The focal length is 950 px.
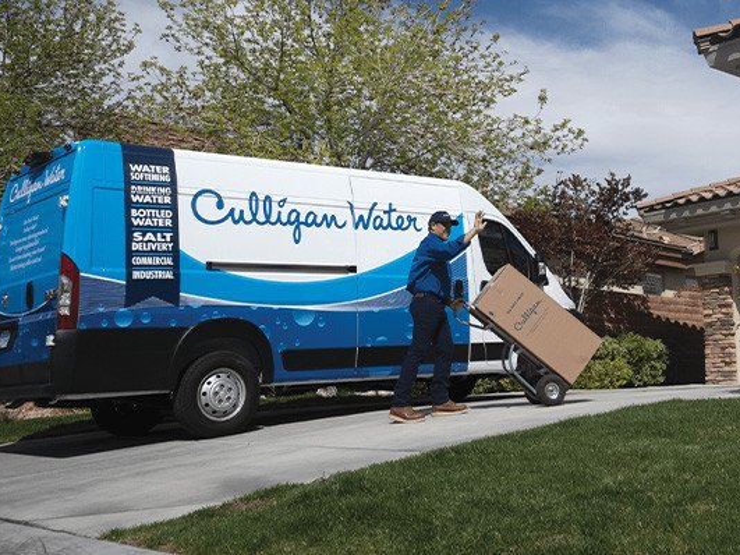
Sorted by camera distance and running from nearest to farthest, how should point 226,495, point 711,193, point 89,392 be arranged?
point 226,495 → point 89,392 → point 711,193

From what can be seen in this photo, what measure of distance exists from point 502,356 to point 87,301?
16.1ft

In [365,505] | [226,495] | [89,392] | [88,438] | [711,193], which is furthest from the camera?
[711,193]

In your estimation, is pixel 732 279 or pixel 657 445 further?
pixel 732 279

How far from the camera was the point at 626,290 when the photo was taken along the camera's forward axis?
20.8 metres

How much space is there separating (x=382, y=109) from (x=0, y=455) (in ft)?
30.6

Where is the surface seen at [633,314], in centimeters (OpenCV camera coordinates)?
(574, 81, 2041)

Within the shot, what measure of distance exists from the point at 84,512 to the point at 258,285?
3665 millimetres

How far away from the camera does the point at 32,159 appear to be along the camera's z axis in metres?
9.53

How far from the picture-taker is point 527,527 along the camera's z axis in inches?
182

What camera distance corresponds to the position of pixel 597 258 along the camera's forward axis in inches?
755

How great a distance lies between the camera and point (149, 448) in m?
9.31

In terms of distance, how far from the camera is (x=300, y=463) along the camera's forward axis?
24.2ft

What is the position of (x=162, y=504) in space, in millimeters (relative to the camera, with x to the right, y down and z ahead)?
(-1350, 1477, 6311)

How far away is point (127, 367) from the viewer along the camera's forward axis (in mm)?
8807

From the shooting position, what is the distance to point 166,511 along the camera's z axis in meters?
6.04

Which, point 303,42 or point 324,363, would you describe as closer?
point 324,363

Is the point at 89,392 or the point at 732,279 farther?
the point at 732,279

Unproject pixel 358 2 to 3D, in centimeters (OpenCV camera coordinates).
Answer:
(-21, -522, 1810)

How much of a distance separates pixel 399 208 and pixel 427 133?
7291 mm

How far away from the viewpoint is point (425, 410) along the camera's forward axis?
35.2ft

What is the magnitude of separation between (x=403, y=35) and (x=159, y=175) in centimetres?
962

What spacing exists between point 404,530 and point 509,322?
528cm
